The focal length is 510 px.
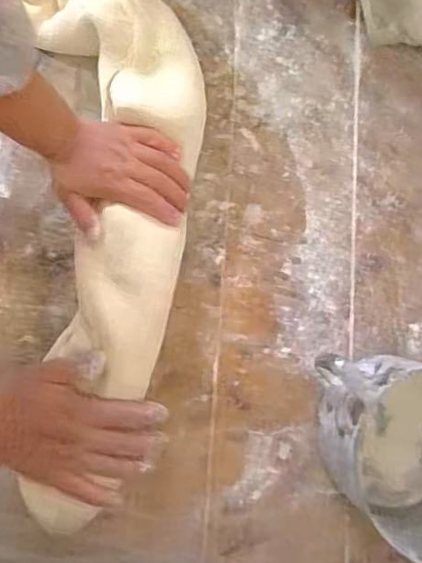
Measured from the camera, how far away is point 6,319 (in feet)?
1.74

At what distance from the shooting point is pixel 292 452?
558mm

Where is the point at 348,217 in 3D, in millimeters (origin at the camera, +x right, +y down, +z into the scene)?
(144, -74, 564)

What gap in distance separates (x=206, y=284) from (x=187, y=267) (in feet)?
0.08

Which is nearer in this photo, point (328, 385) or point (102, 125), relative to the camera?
point (102, 125)

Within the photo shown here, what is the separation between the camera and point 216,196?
54.6cm

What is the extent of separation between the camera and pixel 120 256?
47.4cm

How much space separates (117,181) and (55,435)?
23.2 cm

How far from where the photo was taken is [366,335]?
0.57m

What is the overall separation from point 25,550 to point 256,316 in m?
0.30

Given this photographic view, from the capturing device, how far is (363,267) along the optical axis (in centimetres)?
56.7

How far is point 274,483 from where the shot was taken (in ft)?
1.82

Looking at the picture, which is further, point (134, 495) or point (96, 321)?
point (134, 495)

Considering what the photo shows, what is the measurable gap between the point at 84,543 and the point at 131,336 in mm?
197

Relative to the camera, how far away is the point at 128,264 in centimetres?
47.7

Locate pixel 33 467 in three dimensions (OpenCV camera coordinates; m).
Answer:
(-0.160, 0.156, 0.487)

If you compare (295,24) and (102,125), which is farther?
(295,24)

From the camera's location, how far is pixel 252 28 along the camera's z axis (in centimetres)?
54.9

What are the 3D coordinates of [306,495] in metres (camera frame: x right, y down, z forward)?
(0.085, 0.192, 0.568)

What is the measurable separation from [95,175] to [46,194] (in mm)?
88

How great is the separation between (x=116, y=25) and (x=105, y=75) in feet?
0.17
